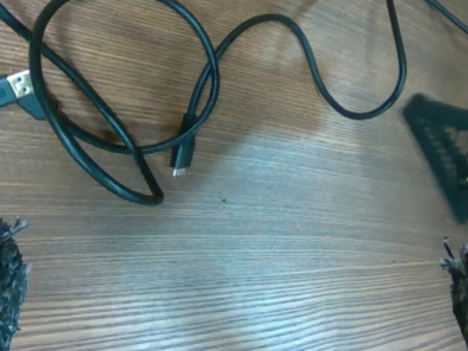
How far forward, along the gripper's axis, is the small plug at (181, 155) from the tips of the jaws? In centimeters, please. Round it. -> 20
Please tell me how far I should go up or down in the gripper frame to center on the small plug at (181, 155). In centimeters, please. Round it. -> down by 9
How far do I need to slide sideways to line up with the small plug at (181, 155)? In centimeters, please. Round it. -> left by 4
